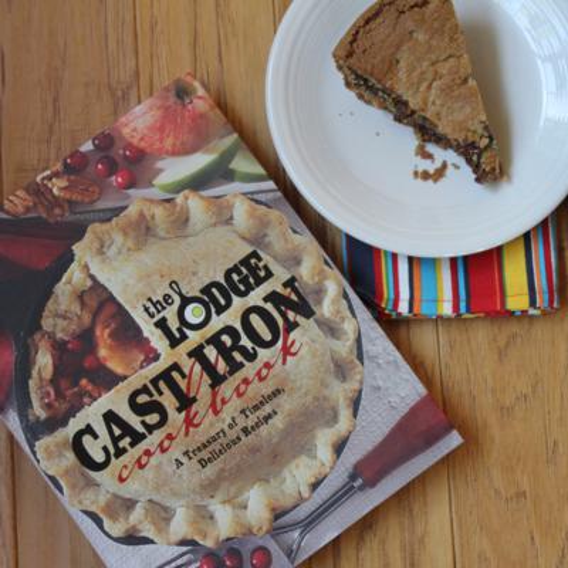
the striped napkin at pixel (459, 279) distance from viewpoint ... 71.8 cm
